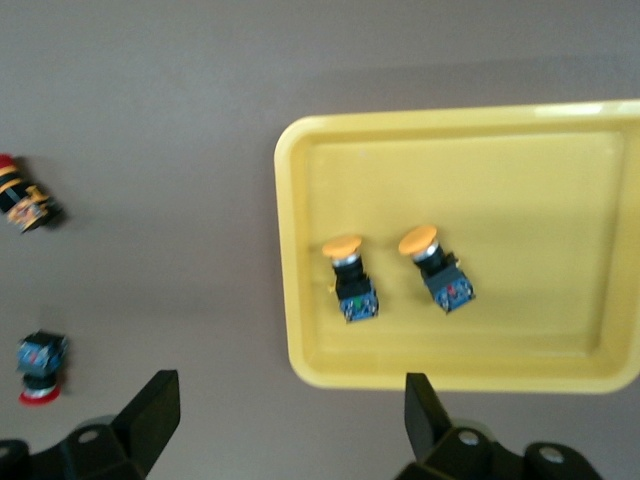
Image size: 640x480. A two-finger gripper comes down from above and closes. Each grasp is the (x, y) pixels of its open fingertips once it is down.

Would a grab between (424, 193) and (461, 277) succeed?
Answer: No

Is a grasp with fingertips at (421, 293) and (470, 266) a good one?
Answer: Yes

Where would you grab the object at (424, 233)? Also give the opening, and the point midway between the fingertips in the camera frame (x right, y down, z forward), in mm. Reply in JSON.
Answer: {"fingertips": [[410, 280], [463, 247]], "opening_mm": 59, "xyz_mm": [110, 22, 373]}

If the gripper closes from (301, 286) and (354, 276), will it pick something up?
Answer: No

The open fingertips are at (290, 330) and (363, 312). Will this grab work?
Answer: No

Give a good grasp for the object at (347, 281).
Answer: [[326, 282], [379, 268]]

